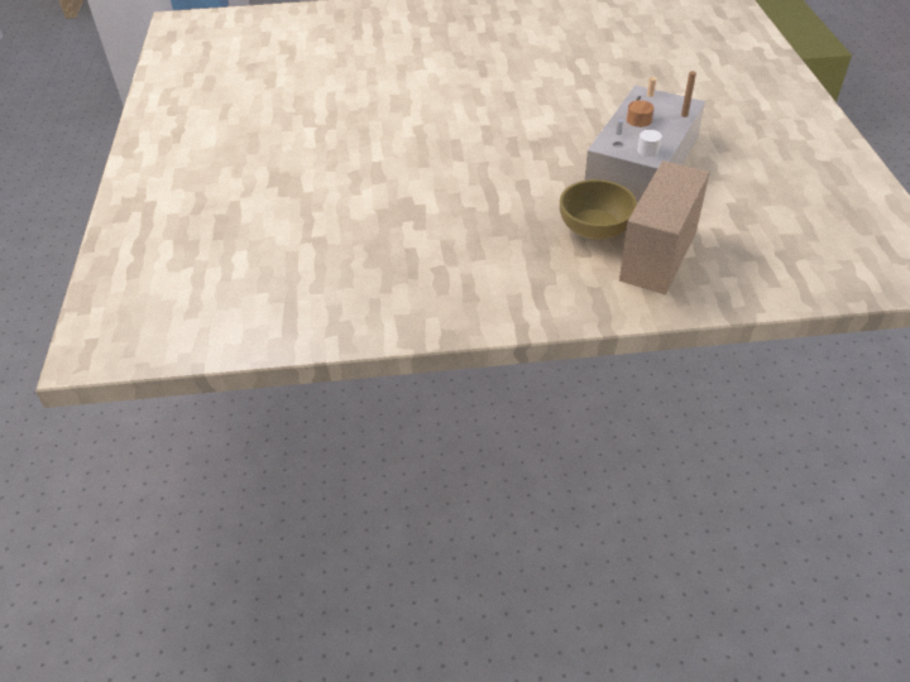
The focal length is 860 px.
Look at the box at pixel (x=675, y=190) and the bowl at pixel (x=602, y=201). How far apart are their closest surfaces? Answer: roughly 0.5 in
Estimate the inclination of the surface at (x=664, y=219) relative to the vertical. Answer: roughly 90 degrees
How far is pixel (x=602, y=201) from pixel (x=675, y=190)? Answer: roughly 4.8 in
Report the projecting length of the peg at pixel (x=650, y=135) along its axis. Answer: roughly 0.9 in
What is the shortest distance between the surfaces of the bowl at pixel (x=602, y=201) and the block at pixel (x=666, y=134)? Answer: roughly 1.1 in
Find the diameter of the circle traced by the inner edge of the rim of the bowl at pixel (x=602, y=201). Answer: roughly 3.3 in
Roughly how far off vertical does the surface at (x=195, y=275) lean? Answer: roughly 90 degrees
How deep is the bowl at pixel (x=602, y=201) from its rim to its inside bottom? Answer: roughly 1.3 in
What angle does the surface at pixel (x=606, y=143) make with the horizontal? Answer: roughly 1 degree
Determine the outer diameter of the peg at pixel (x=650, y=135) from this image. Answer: roughly 1.0 in
